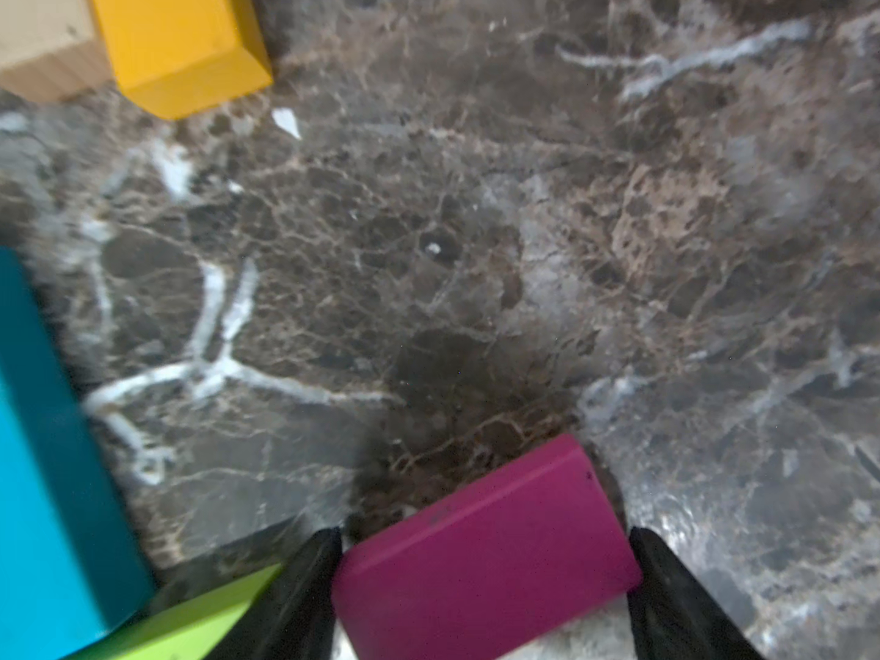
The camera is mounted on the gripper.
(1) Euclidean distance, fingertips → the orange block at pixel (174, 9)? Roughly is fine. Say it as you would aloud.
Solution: Thirteen centimetres.
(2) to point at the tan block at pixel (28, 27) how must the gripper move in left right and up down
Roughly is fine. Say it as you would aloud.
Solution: Left by ten centimetres, up by ten centimetres.
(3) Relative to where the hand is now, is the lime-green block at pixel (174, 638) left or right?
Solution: Left.
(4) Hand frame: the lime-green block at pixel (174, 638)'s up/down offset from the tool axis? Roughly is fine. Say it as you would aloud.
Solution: Down by one centimetre.
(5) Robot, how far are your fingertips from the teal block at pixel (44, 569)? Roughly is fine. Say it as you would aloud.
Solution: Ten centimetres.
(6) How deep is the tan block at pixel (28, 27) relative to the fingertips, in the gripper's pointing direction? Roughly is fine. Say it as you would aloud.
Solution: Four centimetres.
